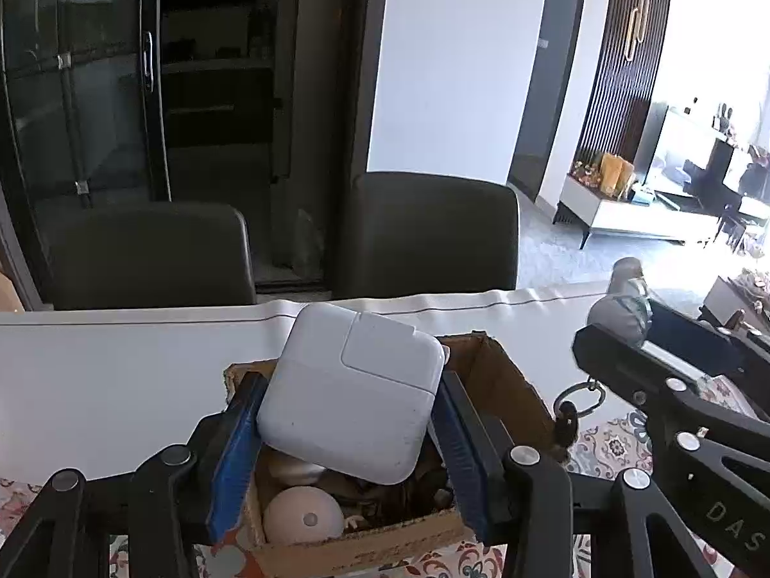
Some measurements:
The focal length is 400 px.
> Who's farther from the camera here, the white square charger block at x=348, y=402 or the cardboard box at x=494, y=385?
My answer is the cardboard box.
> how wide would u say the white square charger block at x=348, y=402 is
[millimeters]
Approximately 43 mm.
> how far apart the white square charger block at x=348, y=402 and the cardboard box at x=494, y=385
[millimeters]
It's about 286 mm.
